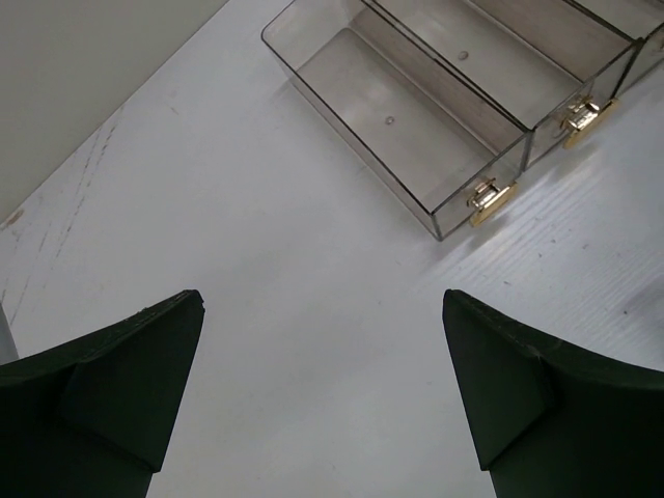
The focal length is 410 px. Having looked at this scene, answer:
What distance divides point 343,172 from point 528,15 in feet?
0.597

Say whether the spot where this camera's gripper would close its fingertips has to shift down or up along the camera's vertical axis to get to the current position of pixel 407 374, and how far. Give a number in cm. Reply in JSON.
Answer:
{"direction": "down", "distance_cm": 7.1}

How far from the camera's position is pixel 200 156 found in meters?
0.409

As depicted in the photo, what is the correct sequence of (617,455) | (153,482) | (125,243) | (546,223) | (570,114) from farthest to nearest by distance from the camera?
(125,243) → (153,482) → (546,223) → (570,114) → (617,455)

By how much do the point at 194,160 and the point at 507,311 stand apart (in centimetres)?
32.2

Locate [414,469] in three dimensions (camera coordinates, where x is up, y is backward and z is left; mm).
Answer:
(-149, -279, -55)

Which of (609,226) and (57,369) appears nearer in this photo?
(57,369)

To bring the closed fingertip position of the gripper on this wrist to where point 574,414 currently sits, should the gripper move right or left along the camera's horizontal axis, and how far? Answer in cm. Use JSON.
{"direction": "right", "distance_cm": 4.6}

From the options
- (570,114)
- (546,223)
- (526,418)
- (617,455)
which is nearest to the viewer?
(617,455)

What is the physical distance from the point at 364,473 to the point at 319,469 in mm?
35

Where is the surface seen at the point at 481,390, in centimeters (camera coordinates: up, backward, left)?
(-3.7, -11.1, -4.0)

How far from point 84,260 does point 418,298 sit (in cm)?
35.3

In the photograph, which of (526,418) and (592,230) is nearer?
(526,418)

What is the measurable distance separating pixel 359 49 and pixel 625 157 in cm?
23.8

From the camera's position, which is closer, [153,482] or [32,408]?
[32,408]

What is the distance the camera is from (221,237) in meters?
0.377

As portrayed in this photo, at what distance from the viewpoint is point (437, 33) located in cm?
35.3

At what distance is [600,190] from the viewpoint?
282mm

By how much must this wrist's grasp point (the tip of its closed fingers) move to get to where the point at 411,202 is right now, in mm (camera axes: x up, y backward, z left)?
(55, -157, -63)

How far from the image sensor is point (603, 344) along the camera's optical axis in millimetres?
261

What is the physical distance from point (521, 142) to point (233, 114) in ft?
0.913

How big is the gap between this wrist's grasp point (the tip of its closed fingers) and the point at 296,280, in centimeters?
19.5

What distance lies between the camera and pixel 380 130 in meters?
0.349

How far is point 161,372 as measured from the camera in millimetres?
119

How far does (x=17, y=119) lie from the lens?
1.356ft

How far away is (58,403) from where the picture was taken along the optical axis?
0.075 metres

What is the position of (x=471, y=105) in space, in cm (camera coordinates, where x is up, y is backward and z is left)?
(10.5, -28.4, -9.6)
